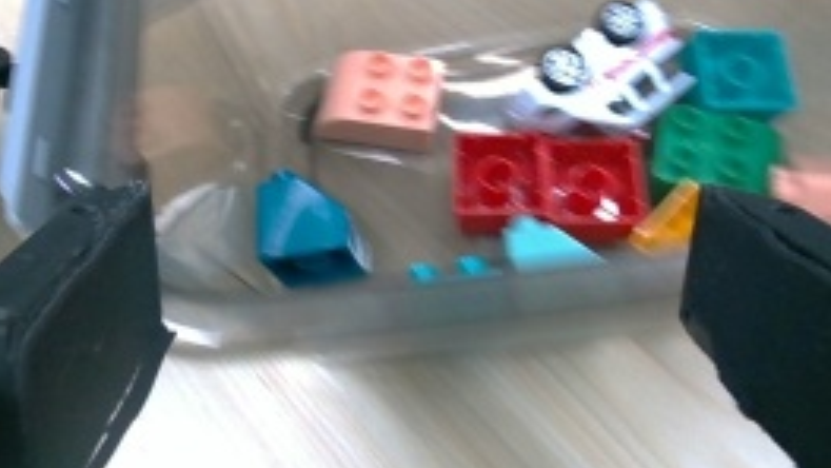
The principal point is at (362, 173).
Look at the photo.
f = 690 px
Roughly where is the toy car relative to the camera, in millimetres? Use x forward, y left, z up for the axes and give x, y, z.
(236, -87, 34)
